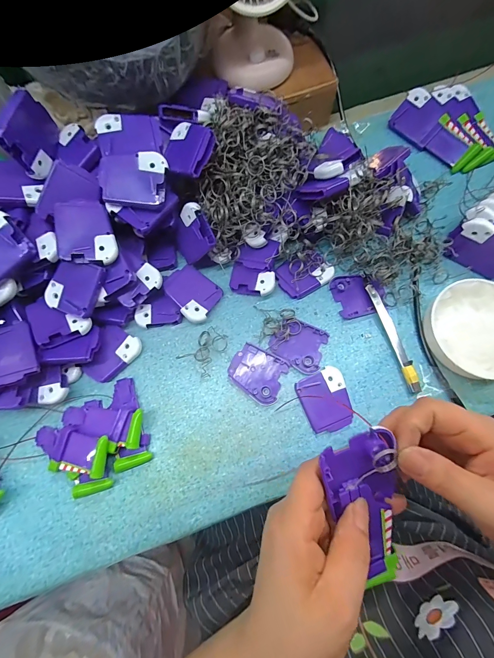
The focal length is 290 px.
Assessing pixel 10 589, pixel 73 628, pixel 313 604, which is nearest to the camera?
pixel 313 604

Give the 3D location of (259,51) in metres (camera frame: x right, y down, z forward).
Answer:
(0.015, -0.325, 0.343)

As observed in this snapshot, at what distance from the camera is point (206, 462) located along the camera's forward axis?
0.303 meters

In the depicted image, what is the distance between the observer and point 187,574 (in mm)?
352

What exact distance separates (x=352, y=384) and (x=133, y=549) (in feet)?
0.895

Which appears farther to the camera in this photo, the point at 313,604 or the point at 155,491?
the point at 155,491

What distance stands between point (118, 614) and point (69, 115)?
2.571 feet

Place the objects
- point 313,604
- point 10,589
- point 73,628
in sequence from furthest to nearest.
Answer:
1. point 73,628
2. point 10,589
3. point 313,604

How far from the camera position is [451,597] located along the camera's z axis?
0.208 metres

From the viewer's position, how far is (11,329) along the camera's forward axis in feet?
0.949

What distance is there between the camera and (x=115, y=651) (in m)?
0.494

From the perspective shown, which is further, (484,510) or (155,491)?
(155,491)

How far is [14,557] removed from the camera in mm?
283

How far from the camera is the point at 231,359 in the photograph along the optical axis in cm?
33.2

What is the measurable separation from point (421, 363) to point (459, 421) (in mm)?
145

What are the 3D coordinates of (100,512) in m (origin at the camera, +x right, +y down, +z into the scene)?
(-0.146, 0.182, 0.291)

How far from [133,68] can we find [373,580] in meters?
0.470

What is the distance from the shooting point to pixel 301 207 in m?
0.325

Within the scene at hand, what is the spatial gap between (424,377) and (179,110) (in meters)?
0.382

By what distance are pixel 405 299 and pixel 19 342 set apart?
0.414 meters

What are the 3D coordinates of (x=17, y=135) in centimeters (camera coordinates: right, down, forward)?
(-20.5, -17.3, 26.2)

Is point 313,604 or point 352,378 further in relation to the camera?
point 352,378

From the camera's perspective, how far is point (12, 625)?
53.6 cm
